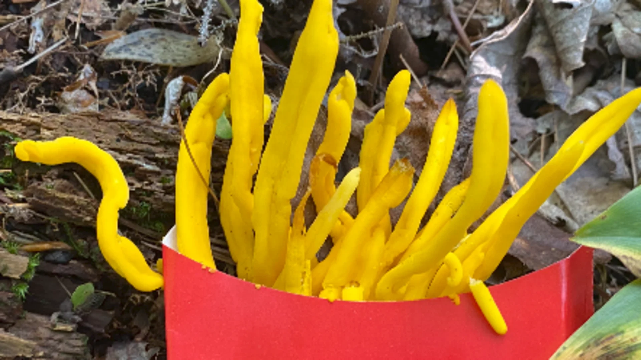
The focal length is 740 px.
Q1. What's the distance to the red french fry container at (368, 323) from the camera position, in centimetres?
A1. Approx. 17.5 cm

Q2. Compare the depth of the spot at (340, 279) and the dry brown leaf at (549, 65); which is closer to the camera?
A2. The spot at (340, 279)

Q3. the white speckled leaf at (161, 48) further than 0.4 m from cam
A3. No

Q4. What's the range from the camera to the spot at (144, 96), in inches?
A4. Approx. 9.1 in

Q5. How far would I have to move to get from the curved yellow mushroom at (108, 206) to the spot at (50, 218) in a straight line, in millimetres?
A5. Approx. 28 mm

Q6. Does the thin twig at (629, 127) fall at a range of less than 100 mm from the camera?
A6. No

